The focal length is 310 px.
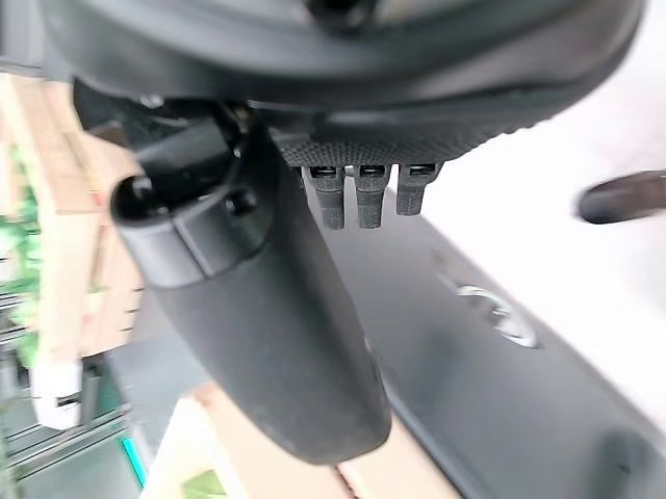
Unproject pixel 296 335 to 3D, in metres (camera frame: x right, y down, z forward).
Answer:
(-0.009, 0.019, 0.077)

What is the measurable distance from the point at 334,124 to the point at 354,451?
10.2 cm

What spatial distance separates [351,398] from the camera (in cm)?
9.7

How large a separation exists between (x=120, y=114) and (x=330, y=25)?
0.038m

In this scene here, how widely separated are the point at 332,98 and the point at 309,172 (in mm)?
78

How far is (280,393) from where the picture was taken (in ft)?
0.274

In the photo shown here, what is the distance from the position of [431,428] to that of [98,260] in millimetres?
505

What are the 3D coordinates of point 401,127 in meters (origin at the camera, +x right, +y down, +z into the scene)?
(0.014, -0.026, 0.064)

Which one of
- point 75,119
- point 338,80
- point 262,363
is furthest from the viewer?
point 75,119

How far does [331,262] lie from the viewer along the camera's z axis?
0.088m

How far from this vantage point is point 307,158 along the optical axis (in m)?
0.088

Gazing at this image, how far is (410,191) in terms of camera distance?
0.151 m

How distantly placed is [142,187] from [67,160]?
0.609 meters

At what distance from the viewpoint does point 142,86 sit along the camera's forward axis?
50mm

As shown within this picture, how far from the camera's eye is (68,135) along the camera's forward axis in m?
0.548

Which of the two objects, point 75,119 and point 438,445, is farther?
point 75,119

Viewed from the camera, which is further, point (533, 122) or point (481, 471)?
point (481, 471)

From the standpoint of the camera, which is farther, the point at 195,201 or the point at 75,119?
the point at 75,119

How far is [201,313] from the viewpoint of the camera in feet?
0.226

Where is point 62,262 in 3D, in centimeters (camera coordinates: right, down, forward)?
(-39.3, 0.8, 46.5)

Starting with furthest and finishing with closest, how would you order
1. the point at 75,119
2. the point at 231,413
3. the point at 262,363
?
the point at 75,119 → the point at 231,413 → the point at 262,363

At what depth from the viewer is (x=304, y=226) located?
0.076 m

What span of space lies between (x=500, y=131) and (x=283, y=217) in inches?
1.88
